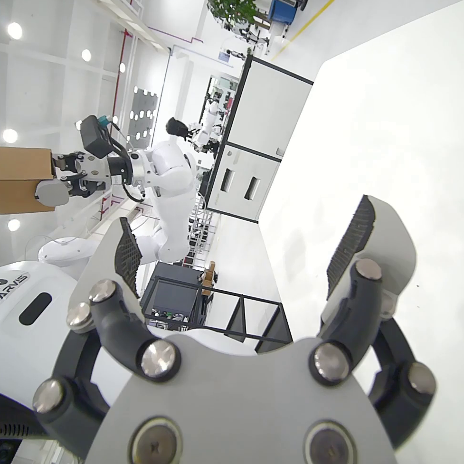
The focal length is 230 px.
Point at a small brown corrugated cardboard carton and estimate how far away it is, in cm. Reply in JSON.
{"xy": [19, 168], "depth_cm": 35.6}
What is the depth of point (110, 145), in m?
0.373
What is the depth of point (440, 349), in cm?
19.3
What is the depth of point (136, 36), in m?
5.542
